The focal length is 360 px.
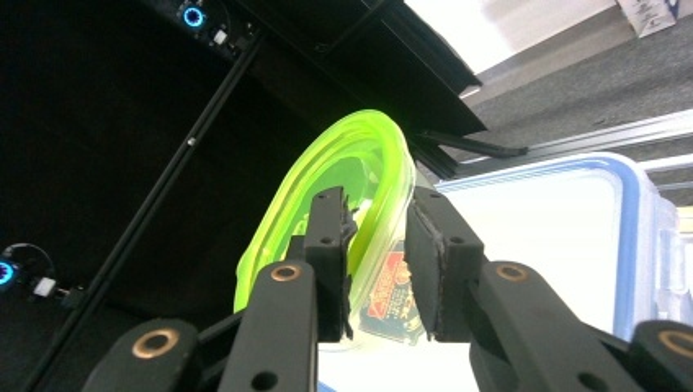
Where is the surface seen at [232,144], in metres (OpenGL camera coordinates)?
(-0.378, 0.177, -1.196)

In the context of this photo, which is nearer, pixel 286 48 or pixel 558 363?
pixel 558 363

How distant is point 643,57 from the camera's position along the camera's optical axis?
1.177m

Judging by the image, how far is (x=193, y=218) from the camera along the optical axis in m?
1.129

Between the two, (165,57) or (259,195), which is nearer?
(165,57)

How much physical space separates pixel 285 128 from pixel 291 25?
1.138 ft

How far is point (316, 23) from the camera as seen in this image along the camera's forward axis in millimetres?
1163

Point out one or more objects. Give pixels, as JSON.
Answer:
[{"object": "lime-green lid", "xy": [327, 178]}, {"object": "blue-rimmed lid", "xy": [530, 237]}]

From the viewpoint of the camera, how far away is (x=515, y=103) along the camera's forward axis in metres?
1.521

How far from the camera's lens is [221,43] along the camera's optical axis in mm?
1130

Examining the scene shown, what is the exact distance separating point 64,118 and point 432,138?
1.214 meters

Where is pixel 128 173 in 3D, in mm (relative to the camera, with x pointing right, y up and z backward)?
(-622, 66, -1012)

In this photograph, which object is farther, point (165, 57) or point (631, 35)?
point (631, 35)

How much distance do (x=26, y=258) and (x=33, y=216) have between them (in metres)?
0.109

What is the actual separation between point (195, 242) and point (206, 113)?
41.0 centimetres

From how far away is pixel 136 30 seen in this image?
3.311ft

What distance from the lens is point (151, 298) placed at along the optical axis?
1058 millimetres

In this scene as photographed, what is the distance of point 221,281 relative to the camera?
1.183 m
